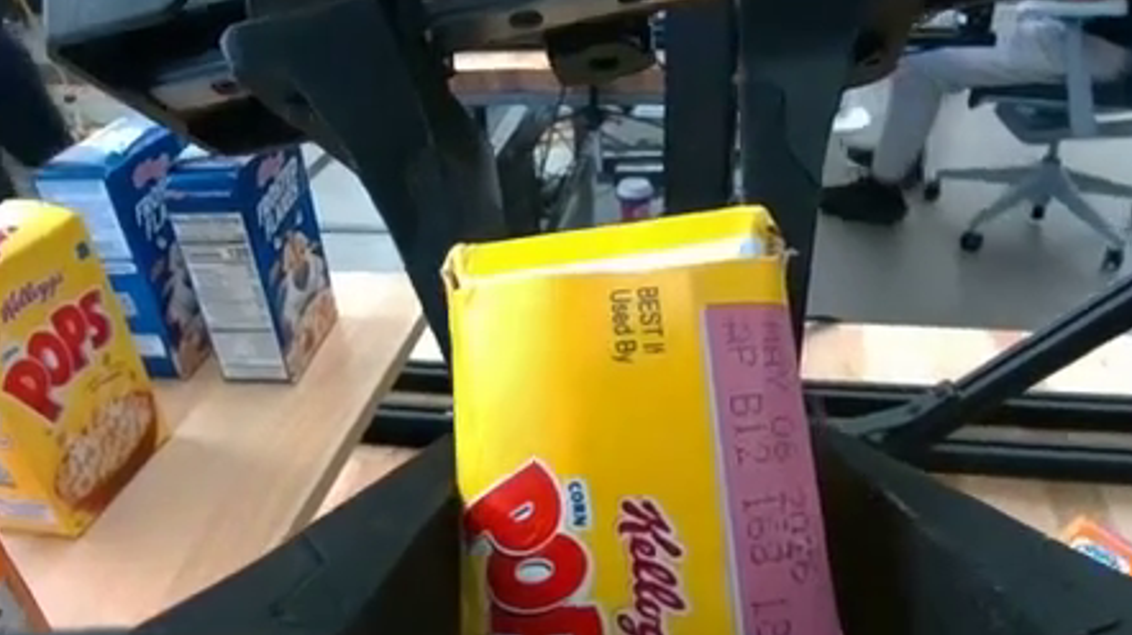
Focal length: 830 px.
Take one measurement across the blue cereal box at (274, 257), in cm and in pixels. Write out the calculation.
Actual size ≈ 7.2 cm
Opposite edges: (191, 274), (322, 248)
Size in the image = √((322 - 191)² + (274 - 248)²) = 134 px
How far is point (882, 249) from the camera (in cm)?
246.9
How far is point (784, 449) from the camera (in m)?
0.083
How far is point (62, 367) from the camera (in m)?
0.341
